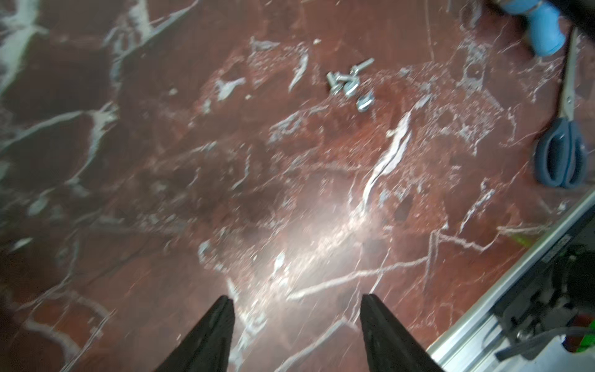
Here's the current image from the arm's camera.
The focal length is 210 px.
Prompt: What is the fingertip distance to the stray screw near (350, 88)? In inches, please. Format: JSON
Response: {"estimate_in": 6.5}

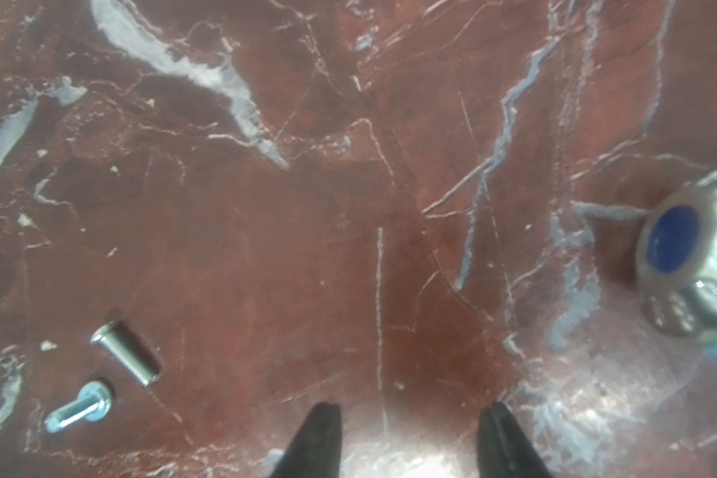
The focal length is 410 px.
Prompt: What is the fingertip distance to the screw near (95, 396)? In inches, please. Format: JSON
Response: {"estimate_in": 4.2}

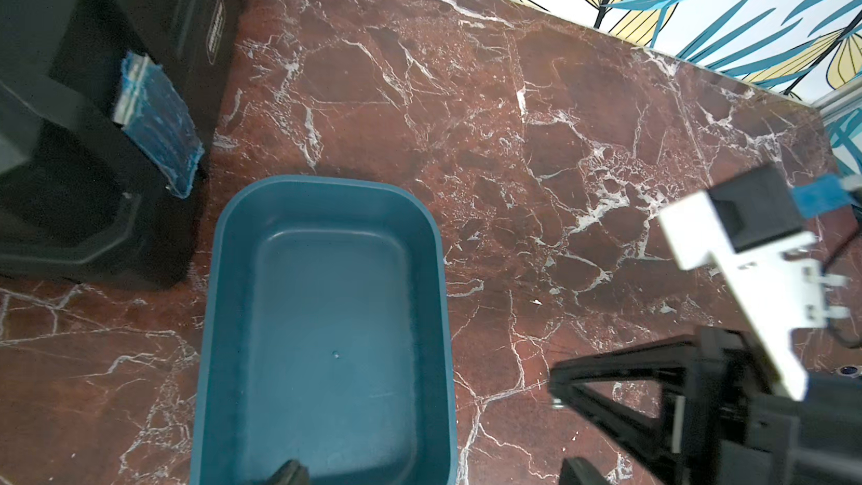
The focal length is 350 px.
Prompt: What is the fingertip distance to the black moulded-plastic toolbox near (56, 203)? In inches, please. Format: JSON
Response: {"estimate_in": 7.6}

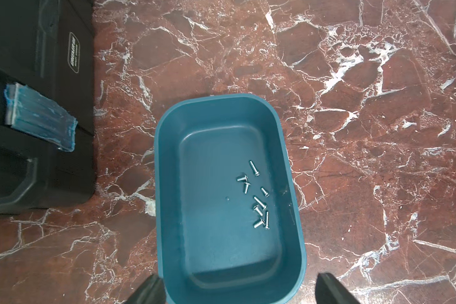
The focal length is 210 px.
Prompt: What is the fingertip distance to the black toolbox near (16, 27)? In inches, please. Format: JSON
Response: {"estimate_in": 12.9}

